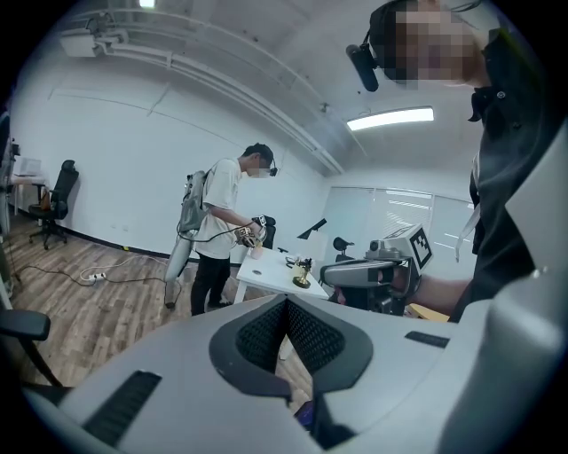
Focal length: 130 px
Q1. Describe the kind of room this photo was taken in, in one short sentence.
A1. It is an office-like room with white walls and wood-look flooring.

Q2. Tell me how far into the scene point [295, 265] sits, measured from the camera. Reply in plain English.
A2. Depth: 1.06 metres.

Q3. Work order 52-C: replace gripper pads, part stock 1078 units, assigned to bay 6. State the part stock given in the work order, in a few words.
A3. 1078 units

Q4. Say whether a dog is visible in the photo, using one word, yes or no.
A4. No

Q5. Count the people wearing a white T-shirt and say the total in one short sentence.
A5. There is one person wearing a white T-shirt.

